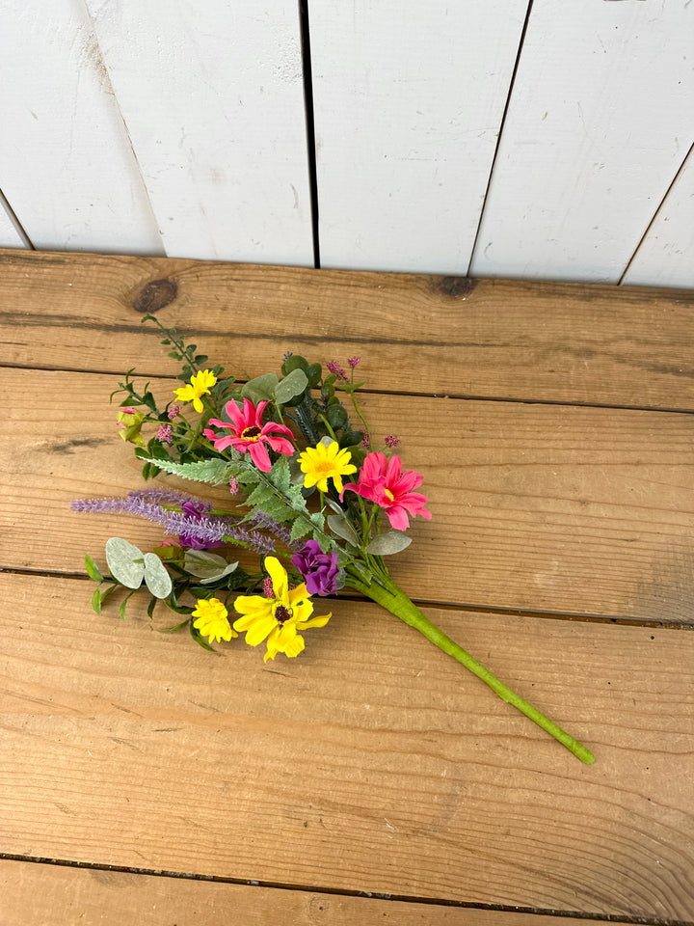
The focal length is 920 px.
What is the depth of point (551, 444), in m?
0.546
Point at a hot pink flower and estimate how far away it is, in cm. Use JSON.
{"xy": [390, 489], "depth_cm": 46.2}
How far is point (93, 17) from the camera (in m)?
0.497
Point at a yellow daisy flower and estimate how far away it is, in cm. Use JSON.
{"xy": [278, 614], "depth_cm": 45.4}
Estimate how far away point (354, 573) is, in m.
0.484
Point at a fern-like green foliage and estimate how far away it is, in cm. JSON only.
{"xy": [199, 470], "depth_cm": 45.7}
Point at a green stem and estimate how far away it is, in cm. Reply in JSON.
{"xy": [461, 655], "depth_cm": 47.7}
